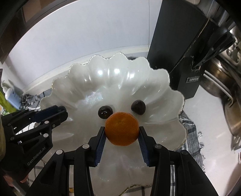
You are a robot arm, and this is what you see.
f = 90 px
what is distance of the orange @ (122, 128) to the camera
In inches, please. 4.1 in, roughly.
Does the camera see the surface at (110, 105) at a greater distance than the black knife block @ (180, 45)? Yes.
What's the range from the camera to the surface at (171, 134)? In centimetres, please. It's about 11.7 cm away.
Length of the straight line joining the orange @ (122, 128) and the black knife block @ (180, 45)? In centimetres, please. I get 15.2 cm.
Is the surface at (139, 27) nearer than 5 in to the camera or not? No.
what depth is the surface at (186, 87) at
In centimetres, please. Its depth is about 16.4 cm.
